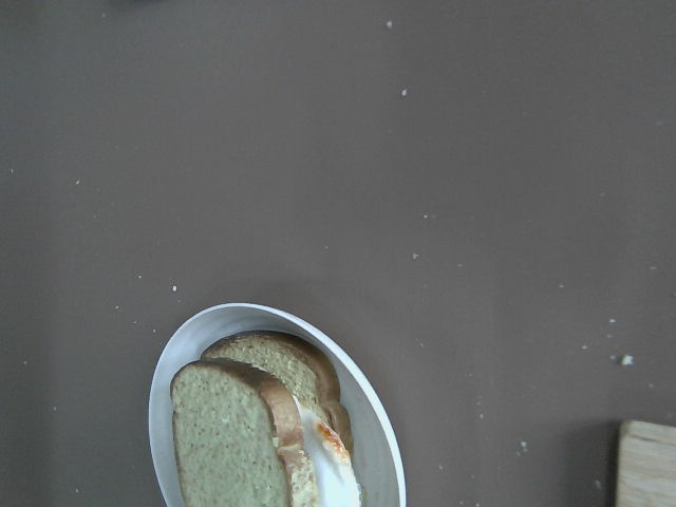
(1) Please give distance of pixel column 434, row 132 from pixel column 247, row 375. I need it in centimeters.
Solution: approx. 16.3 centimeters
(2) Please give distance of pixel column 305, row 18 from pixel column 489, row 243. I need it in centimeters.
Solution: approx. 17.0 centimeters
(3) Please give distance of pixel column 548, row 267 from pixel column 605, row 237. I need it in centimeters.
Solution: approx. 2.8 centimeters
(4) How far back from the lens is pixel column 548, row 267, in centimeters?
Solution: approx. 23.3 centimeters
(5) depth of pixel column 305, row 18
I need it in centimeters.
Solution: approx. 28.9 centimeters
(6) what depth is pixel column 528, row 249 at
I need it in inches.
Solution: approx. 9.3 inches
